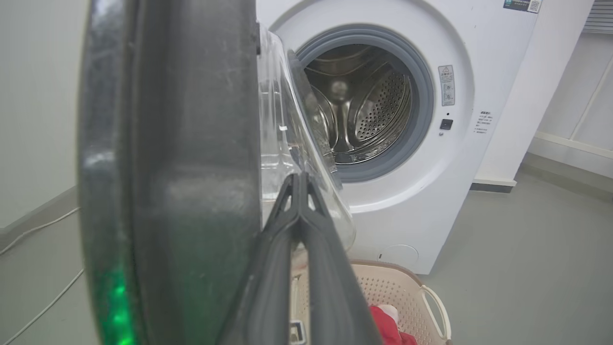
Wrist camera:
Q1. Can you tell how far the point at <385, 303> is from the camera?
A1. 0.578 m

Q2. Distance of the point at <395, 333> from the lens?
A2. 0.470 m

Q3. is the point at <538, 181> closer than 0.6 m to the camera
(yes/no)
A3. No

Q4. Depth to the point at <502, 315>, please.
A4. 0.613 m

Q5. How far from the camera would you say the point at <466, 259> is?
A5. 0.787 m

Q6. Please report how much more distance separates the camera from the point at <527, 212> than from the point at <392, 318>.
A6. 0.525 m

